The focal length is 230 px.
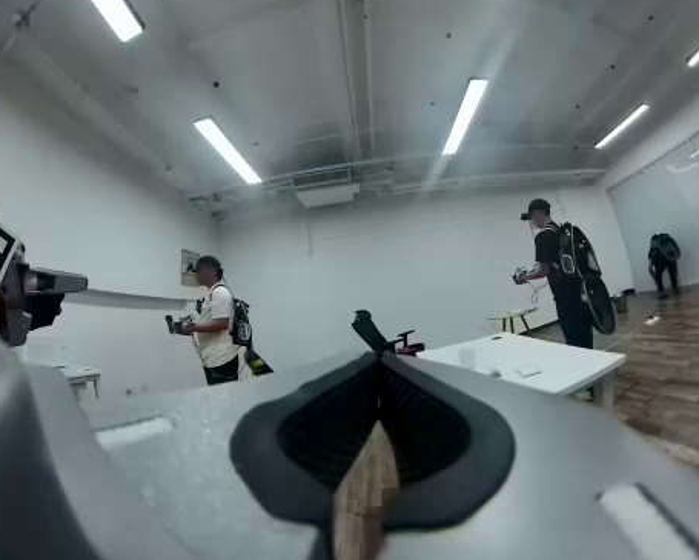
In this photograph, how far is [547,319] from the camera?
3032mm

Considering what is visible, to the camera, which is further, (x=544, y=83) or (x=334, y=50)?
(x=544, y=83)

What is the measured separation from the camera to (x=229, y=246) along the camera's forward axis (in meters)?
3.812

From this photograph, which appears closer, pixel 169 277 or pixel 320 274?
pixel 169 277

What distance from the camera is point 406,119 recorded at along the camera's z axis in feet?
8.622

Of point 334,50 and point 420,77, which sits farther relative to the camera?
point 420,77

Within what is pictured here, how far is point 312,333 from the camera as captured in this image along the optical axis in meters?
3.537

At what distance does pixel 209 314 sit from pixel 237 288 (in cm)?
213.3

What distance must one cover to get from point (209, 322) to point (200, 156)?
233.7cm

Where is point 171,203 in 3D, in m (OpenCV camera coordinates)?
(-2.451, -0.946, 2.733)

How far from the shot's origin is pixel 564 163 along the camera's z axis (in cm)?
296.3

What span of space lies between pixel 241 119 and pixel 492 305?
4.195 m

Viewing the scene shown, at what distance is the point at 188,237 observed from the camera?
3.055 metres

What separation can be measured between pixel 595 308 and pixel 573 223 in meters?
3.279

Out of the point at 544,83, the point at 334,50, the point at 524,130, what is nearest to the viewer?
the point at 334,50

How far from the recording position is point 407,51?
1.644 m

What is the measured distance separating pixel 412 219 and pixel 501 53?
8.428 ft

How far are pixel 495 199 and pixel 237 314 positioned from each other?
4015 mm

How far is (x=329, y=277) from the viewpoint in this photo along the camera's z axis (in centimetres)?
356.9

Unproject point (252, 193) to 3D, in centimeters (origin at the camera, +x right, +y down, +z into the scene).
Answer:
(-144.4, -123.1, 319.6)

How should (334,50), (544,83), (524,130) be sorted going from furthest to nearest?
(524,130) > (544,83) > (334,50)

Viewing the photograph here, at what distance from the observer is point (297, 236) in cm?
368.6

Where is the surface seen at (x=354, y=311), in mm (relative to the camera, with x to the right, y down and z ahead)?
(66, 468, 3480)
